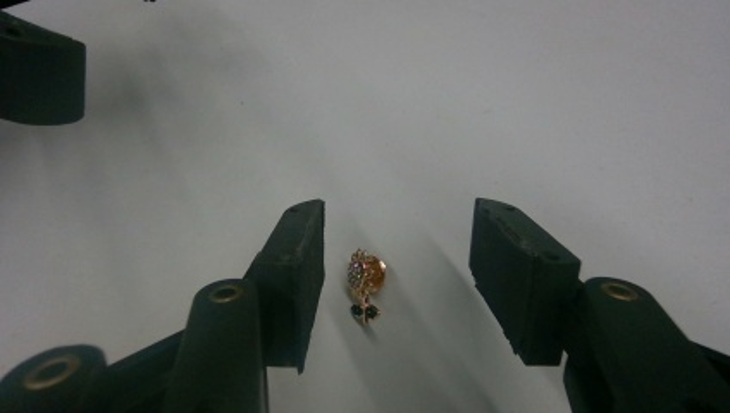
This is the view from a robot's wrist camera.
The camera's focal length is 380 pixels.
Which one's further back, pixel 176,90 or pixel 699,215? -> Pixel 176,90
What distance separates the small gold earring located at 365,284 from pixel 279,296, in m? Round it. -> 0.05 meters
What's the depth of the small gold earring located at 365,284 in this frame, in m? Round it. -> 0.11 meters
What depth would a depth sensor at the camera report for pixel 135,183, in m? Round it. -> 0.15 meters
